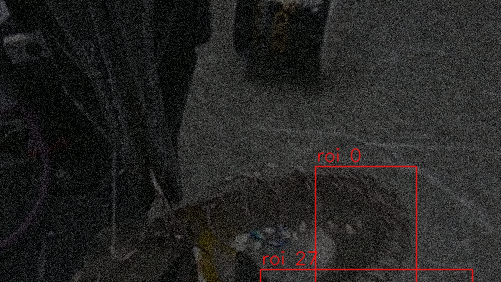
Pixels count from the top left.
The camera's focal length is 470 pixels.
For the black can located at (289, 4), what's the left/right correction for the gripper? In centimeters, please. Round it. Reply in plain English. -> 6 cm right or so.
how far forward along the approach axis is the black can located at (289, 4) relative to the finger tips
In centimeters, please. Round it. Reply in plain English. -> Around 37 cm to go.
